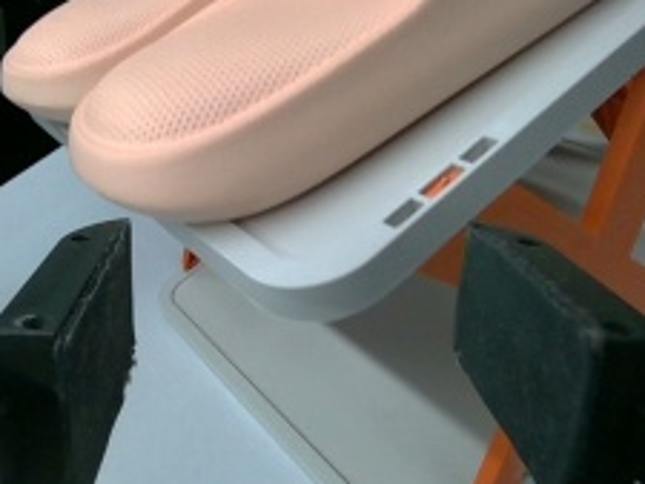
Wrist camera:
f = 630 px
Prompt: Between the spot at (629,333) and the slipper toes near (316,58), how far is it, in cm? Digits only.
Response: 10.8

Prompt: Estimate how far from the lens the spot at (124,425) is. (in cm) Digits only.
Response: 34.9

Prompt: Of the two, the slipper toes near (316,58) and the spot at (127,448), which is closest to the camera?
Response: slipper toes near (316,58)

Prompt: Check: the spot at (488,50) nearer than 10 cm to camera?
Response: no

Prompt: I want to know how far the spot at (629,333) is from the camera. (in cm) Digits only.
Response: 7.4

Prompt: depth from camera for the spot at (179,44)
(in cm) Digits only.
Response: 18.0

